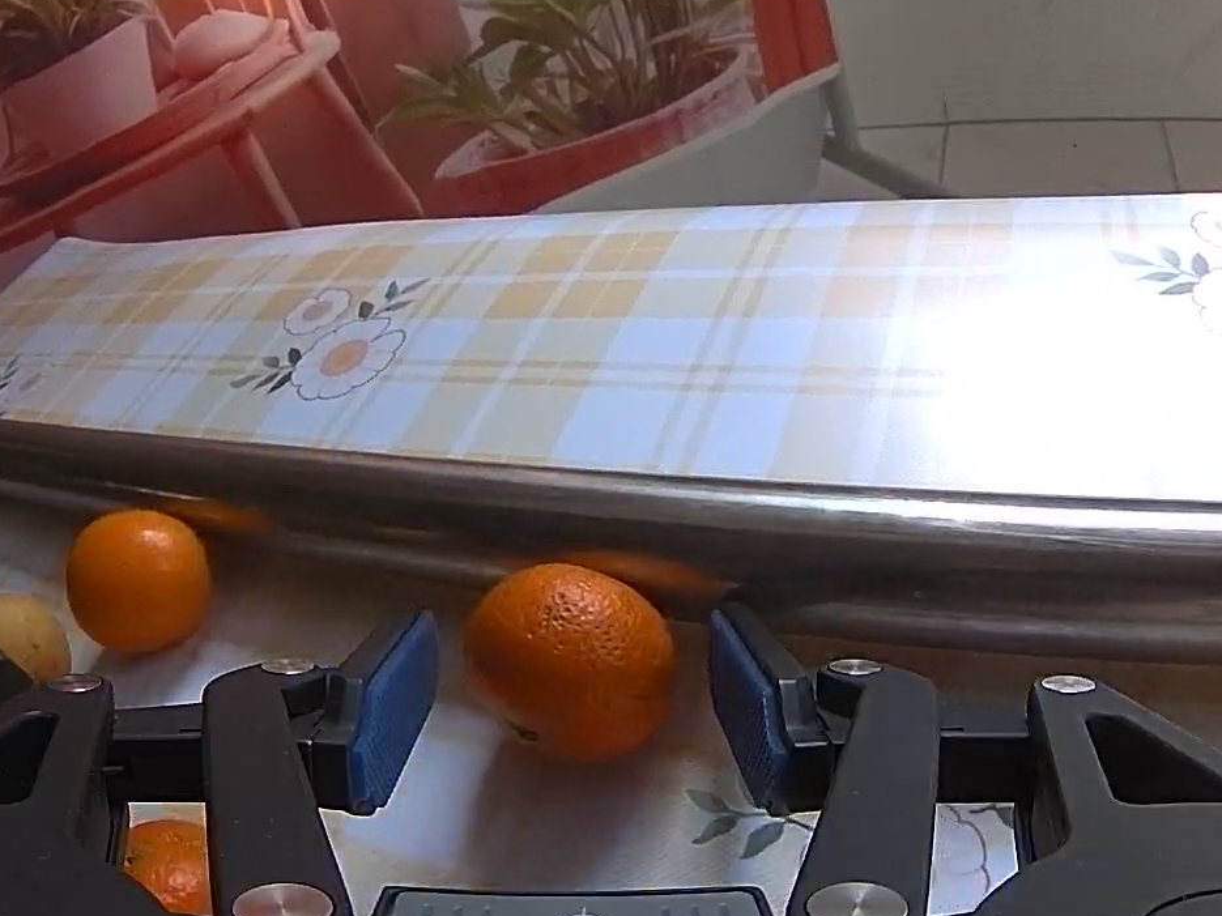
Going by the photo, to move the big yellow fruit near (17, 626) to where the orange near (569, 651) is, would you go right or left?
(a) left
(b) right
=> b
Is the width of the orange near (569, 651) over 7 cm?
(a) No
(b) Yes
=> a
